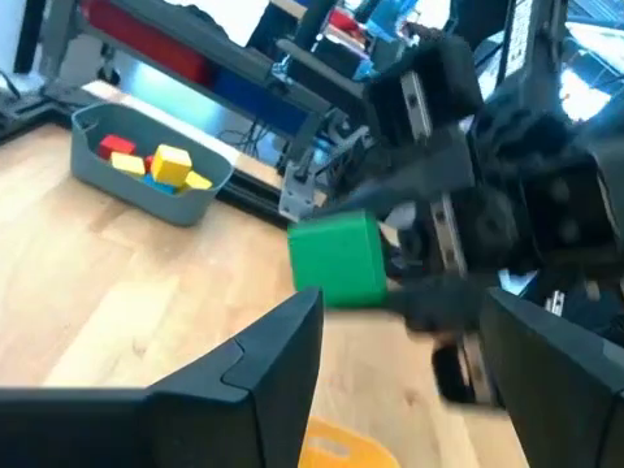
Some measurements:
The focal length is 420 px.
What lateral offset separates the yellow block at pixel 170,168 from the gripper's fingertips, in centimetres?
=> My estimate is 21 centimetres to the left.
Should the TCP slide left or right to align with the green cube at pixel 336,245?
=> Going by the photo, left.
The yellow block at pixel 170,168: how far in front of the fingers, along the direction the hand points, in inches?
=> Close to 14 inches.
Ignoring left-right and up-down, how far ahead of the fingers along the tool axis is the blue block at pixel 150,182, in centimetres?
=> I'd say 34 centimetres.
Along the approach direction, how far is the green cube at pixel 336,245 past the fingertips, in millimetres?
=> Something like 47 millimetres.
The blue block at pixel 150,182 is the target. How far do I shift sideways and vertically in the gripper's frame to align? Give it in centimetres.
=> The gripper should go 24 centimetres to the left and 4 centimetres down.
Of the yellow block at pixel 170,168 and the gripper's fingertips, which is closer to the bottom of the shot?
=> The gripper's fingertips are closer to the bottom edge than the yellow block at pixel 170,168.
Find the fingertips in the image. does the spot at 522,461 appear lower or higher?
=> In the image, the spot at 522,461 appears lower than the fingertips.
